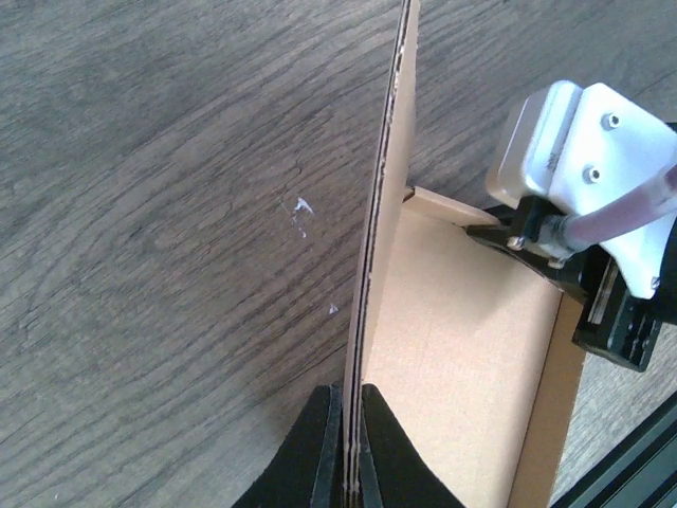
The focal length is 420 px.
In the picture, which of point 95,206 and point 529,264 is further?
point 95,206

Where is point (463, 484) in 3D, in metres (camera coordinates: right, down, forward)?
(0.076, 0.143, 0.259)

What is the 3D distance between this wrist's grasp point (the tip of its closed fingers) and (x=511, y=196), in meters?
0.098

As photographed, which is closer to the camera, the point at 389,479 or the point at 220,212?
the point at 389,479

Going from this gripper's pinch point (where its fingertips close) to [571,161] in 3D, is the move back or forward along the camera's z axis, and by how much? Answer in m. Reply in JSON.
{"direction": "forward", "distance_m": 0.040}

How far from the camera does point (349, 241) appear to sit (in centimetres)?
25.0

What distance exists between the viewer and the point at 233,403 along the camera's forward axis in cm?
23.7

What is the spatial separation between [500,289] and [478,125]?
107 mm

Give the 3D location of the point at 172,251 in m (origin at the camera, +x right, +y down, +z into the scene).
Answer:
(-0.094, -0.003, 0.230)

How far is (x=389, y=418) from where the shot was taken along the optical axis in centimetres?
7.4

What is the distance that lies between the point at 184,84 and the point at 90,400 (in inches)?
7.13

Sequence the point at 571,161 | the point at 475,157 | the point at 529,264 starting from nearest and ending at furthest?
1. the point at 571,161
2. the point at 529,264
3. the point at 475,157

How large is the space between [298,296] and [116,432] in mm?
123

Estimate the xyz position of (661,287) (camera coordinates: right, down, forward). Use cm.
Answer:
(12.7, 1.2, 16.3)

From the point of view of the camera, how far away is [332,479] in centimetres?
6.4

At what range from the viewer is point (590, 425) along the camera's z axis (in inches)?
11.30

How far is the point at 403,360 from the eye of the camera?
251 mm

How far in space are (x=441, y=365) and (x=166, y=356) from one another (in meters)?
0.162

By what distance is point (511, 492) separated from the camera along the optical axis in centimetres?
26.6

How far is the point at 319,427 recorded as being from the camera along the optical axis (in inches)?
2.81

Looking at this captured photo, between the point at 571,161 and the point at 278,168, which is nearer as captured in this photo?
the point at 571,161

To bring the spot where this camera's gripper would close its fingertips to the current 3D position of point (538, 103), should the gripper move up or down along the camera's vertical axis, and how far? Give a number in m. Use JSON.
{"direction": "up", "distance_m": 0.088}

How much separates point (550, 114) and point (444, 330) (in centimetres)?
15.1

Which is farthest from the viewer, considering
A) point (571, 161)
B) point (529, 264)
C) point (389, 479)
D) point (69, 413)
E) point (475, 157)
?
point (475, 157)

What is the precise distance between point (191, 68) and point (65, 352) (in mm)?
170

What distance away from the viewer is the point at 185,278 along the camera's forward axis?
231 mm

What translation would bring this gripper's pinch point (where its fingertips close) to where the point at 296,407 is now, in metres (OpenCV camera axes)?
(-0.028, 0.054, 0.149)
